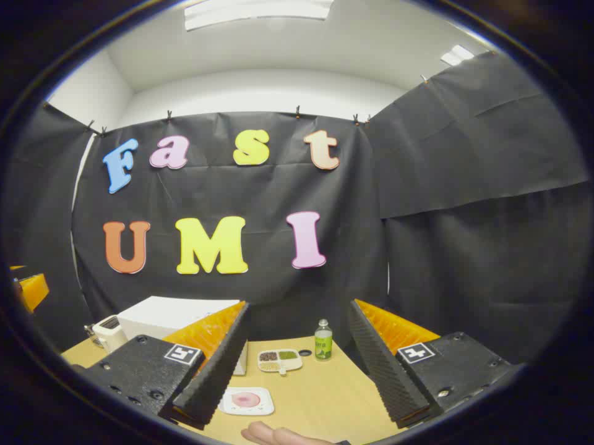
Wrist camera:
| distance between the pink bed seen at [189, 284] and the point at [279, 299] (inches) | Not visible |
| the divided dish seen at [279, 360] / the point at [323, 128] distance (inches) | 55.2 |
